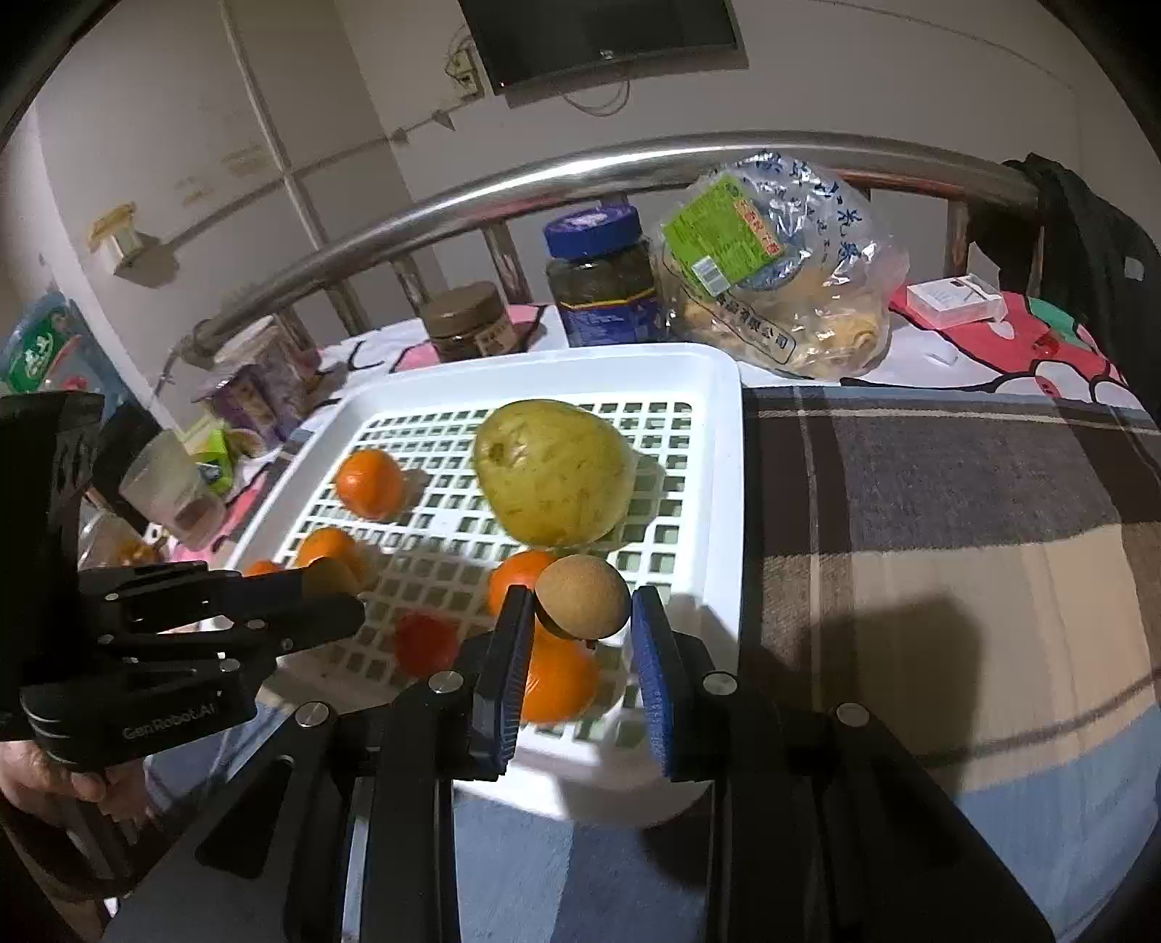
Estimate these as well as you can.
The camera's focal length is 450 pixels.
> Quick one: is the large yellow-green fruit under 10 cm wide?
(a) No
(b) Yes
b
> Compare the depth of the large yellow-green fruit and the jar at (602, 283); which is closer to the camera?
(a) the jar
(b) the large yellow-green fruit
b
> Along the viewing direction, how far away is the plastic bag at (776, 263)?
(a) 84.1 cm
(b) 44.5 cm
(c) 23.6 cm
c
